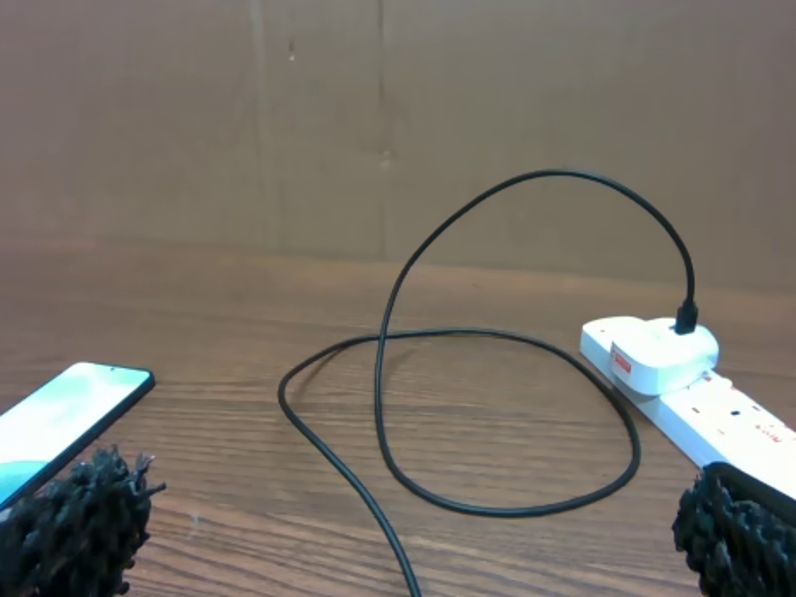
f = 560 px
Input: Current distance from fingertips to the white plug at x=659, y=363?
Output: 12.5 in
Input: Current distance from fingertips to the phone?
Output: 14.6 in
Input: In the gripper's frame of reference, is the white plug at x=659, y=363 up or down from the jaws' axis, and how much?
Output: 5.1 in down
